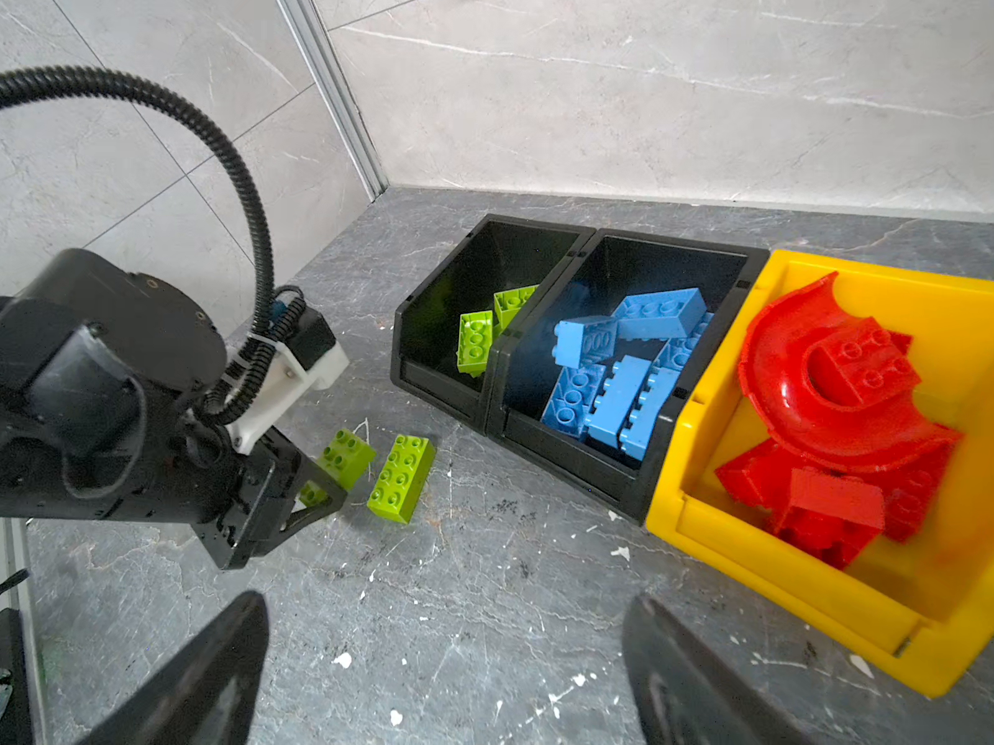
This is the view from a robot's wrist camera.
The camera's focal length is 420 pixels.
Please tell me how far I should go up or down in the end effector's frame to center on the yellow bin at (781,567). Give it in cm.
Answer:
The gripper should go 8.0 centimetres down.
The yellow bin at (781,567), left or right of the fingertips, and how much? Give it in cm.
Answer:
Roughly 16.3 centimetres to the right.
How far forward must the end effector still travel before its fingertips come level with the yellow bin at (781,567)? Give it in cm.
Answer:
7.5 centimetres or so.
